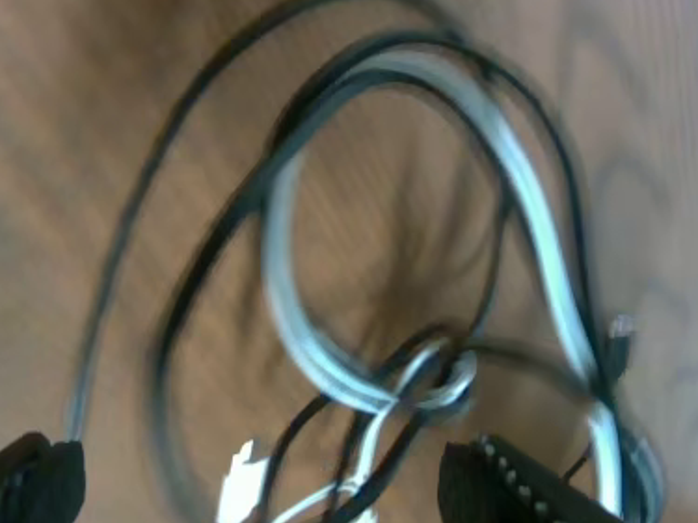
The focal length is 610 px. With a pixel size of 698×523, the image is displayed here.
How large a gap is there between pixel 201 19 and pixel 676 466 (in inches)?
22.65

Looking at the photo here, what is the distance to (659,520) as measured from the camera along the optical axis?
605 millimetres

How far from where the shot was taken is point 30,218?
0.173 meters

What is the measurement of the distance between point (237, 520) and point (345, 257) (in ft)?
0.422

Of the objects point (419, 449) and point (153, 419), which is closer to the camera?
point (153, 419)

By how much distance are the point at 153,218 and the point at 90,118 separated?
0.039 m

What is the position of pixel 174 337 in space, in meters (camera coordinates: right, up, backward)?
(-0.065, -0.028, -0.218)

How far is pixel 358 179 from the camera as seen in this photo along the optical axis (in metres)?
0.247

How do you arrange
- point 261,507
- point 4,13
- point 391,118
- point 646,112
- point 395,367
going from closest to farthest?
1. point 4,13
2. point 391,118
3. point 261,507
4. point 395,367
5. point 646,112

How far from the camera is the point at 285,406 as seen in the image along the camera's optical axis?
0.264 m

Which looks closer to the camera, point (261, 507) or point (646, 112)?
point (261, 507)

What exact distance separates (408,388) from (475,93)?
14.4cm

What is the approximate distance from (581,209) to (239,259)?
8.35 inches

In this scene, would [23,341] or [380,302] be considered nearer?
[23,341]

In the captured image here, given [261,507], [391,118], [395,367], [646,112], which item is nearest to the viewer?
[391,118]

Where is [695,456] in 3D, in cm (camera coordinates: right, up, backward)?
(31.3, -17.9, -60.0)

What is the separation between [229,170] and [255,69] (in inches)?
1.39

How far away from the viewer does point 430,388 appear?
0.324 meters

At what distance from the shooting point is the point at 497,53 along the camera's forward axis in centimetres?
27.2

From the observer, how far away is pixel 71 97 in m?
0.169

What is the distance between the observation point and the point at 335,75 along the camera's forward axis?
0.225 meters

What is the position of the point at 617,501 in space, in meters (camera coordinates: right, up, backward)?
(0.209, -0.190, -0.510)

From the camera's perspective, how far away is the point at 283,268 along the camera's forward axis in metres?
0.239
